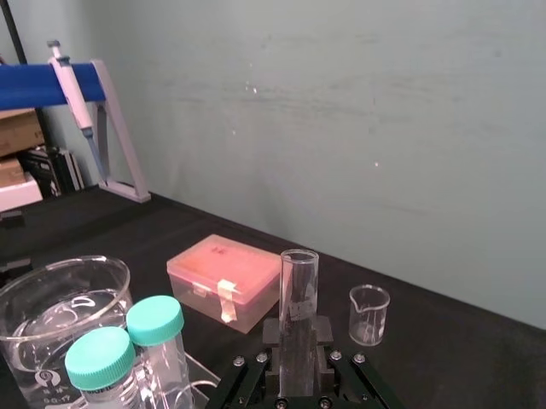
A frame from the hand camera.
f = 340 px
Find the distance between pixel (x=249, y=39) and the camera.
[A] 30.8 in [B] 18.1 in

[A] 30.8 in

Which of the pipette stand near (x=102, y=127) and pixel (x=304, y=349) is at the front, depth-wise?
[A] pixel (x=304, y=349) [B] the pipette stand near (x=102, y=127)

[A] pixel (x=304, y=349)

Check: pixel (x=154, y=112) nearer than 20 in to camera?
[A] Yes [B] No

[B] No

